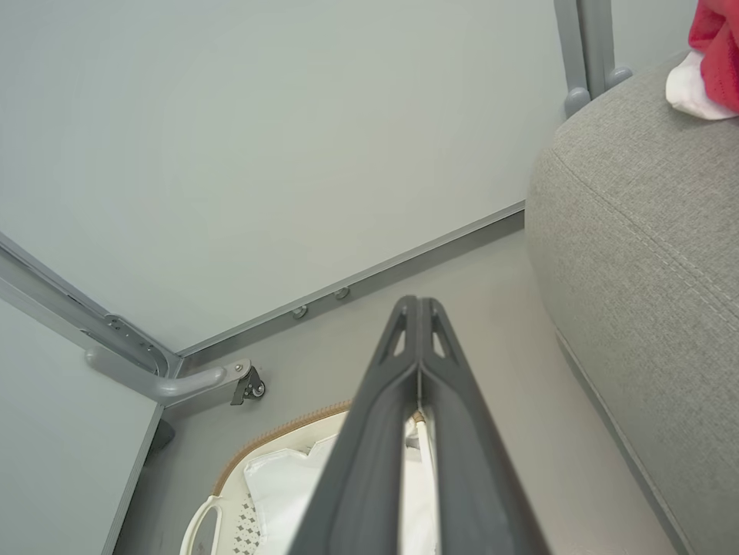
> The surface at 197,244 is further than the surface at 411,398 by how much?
63.3 cm
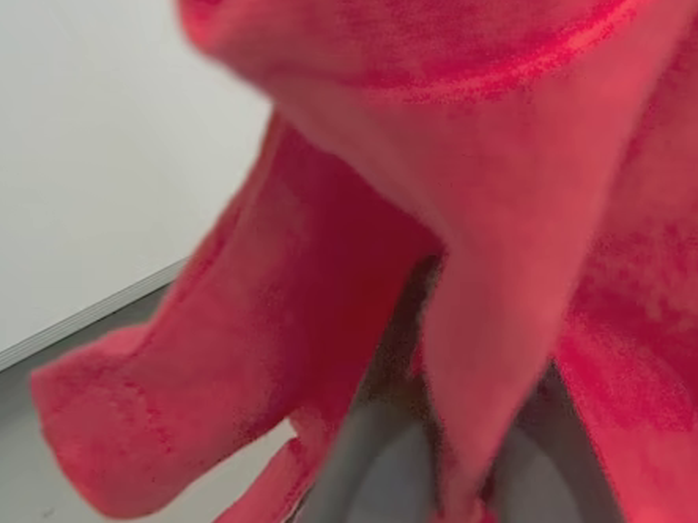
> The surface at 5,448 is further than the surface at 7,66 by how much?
16.3 cm
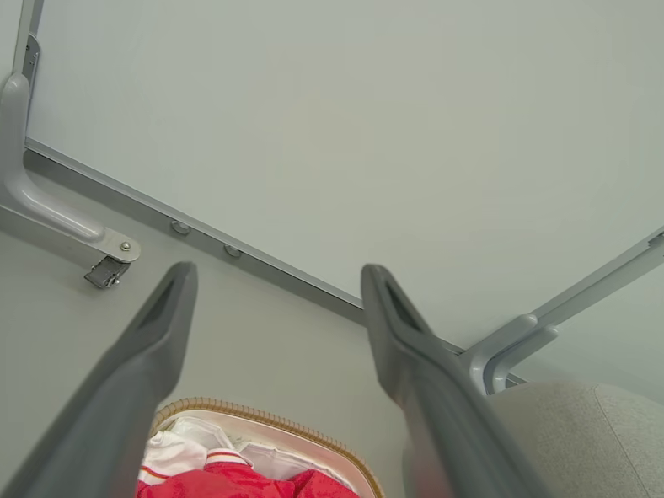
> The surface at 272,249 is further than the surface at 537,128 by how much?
12.1 cm
